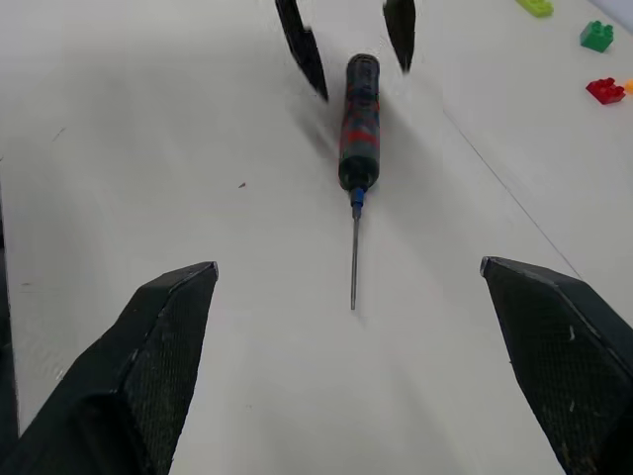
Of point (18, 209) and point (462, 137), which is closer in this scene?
point (18, 209)

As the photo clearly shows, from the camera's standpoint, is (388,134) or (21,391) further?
(388,134)

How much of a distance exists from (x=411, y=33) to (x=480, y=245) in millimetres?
169

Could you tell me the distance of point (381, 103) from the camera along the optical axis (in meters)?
0.380

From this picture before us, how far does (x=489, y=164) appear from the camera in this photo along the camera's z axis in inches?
14.37

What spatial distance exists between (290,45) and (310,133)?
0.087 m

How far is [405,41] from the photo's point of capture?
279mm

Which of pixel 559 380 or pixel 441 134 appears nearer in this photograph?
pixel 559 380

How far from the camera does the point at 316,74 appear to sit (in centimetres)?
27.0

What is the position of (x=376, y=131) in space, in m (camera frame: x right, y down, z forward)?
(0.052, -0.089, 0.322)

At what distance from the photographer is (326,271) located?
0.271 m

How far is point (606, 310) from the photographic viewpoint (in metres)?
0.067

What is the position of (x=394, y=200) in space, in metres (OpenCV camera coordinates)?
(0.066, -0.031, 0.318)

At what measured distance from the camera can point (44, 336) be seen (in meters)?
0.223

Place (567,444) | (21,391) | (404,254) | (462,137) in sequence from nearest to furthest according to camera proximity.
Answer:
1. (567,444)
2. (21,391)
3. (404,254)
4. (462,137)

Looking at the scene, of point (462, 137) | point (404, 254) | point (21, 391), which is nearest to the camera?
point (21, 391)

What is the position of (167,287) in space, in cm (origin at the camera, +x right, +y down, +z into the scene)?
(-2.8, 0.9, 7.5)

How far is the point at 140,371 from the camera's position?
60 millimetres

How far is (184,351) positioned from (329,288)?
191mm

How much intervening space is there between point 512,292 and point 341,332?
0.170m

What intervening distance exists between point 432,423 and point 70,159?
0.305 meters

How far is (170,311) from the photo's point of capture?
7.1 cm
